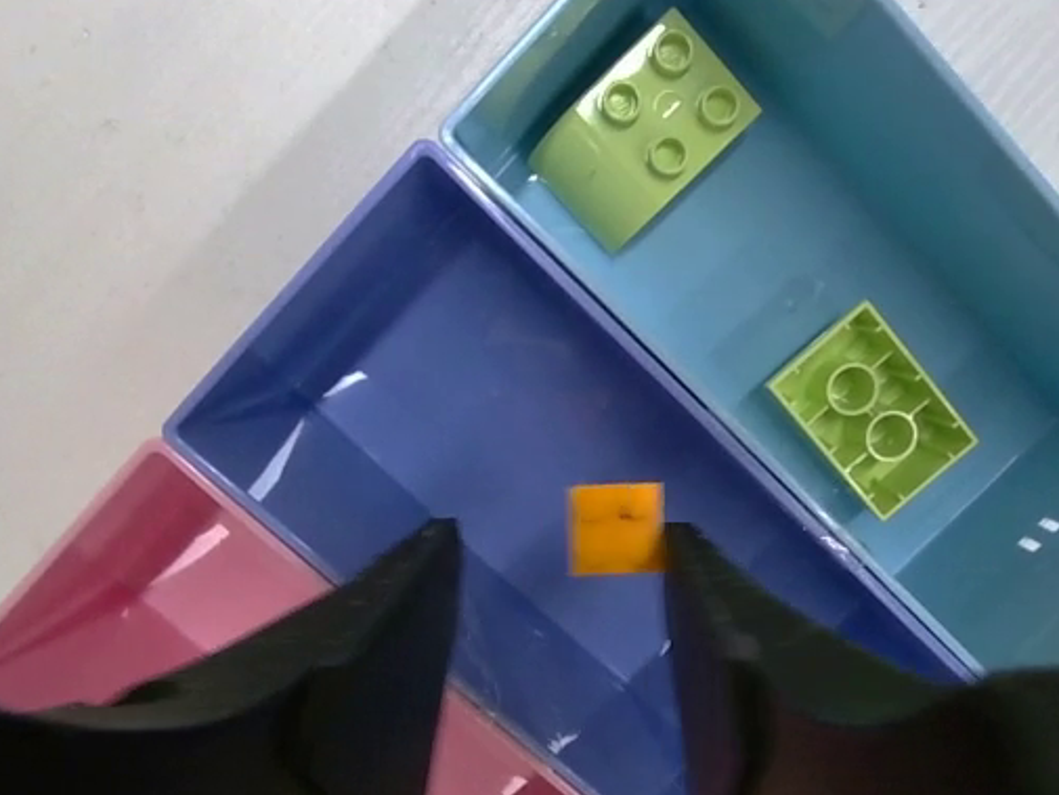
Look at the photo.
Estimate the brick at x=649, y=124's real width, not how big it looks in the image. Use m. Approx. 0.031 m.
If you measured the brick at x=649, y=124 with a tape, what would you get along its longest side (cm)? Approx. 4.9 cm.
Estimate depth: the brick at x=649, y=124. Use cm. Approx. 19.0 cm.
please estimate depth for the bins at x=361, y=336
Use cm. Approx. 21.2 cm.
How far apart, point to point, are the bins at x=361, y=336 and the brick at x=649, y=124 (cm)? Approx. 8.9 cm.
